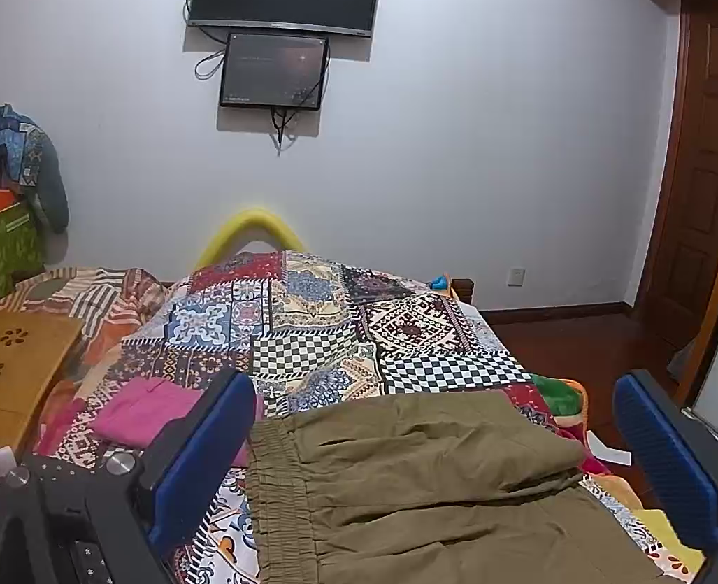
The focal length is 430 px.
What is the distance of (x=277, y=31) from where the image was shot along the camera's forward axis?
1396 millimetres

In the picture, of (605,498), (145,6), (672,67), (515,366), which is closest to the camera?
(605,498)

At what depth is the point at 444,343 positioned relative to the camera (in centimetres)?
78.7

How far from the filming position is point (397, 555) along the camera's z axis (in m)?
0.314

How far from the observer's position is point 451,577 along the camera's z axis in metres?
0.291

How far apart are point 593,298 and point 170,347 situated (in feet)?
7.431

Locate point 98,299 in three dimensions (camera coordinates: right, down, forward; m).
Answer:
(-0.710, 0.037, 1.012)

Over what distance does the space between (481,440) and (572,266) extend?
1933 mm

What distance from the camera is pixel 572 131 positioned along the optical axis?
1.800 metres

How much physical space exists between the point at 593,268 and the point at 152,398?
2.272 metres

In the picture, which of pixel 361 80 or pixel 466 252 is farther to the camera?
pixel 466 252

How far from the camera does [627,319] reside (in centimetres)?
221.0

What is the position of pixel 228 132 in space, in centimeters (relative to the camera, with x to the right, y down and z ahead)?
(-53.3, -60.8, 156.5)

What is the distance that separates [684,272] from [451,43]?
5.507ft

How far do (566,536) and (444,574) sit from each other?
162 mm

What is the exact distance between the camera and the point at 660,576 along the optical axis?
0.276m

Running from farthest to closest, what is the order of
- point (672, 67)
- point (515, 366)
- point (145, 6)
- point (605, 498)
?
point (672, 67), point (145, 6), point (515, 366), point (605, 498)

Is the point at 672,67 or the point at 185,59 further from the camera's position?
the point at 672,67

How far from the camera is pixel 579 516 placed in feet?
1.284

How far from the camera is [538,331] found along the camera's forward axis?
206.2 cm

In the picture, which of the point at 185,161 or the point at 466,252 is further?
the point at 466,252

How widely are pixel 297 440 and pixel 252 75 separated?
1385 millimetres

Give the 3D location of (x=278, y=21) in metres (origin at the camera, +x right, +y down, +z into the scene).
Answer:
(-0.343, -0.991, 1.365)
